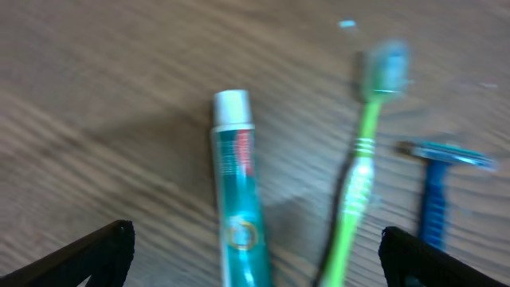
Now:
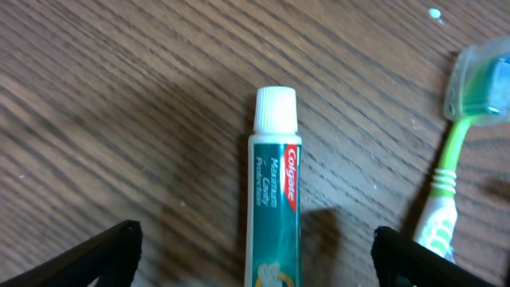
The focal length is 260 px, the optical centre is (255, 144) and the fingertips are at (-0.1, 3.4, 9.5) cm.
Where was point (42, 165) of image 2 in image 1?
[64, 168]
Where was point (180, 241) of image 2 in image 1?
[172, 211]
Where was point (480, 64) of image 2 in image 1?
[376, 59]
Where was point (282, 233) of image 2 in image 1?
[243, 192]
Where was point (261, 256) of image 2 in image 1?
[229, 210]
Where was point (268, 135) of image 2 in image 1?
[226, 125]
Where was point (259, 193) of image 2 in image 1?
[223, 167]
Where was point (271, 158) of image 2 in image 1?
[229, 140]
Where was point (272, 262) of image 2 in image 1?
[237, 214]
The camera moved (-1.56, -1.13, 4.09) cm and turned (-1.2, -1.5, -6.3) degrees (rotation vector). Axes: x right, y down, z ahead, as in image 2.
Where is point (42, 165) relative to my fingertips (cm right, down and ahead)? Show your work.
In image 1: (64, 168)
Lens distortion: small
Without the rotation = (64, 168) rotated by (1.2, 1.5, 6.3) degrees = (73, 142)
Parallax in x = 73 - 42 = 31 px
Pixels from centre = 73 - 255 = -182 px
Depth = (focal length * move right - pixels from centre * move ahead) / parallax = (260 * (-1.56) - (-182) * 4.09) / 31 = (-405.6 - (-744.38)) / 31 = 338.78 / 31 = 10.9 cm
Right of the camera ~ -9.1 cm
Down from the camera ~ 0.9 cm
Offset = (right, down, depth) - fingertips = (-9.1, 0.9, 10.9) - (-0.1, 3.4, 9.5) = (-9.0, -2.5, 1.4) cm
Between the fingers? no
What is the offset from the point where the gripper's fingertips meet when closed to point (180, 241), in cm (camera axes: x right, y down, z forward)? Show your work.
In image 1: (172, 211)
Lens distortion: small
Without the rotation = (172, 211) rotated by (1.2, 1.5, 6.3) degrees = (173, 196)
Parallax in y = 196 - 241 = -45 px
Pixels from centre = 196 - 144 = 52 px
Depth = (focal length * move down - pixels from centre * move ahead) / parallax = (260 * (-1.13) - 52 * 4.09) / (-45) = (-293.8 - 212.68) / (-45) = -506.48 / (-45) = 11.3 cm
Right of the camera = (x - centre x) * depth / focal length = (180 - 255) * 11.3 / 260 = -3.3 cm
Down from the camera = (y - centre y) * depth / focal length = (241 - 144) * 11.3 / 260 = 4.2 cm
Offset = (right, down, depth) - fingertips = (-3.3, 4.2, 11.3) - (-0.1, 3.4, 9.5) = (-3.2, 0.8, 1.8) cm
Between the fingers? maybe
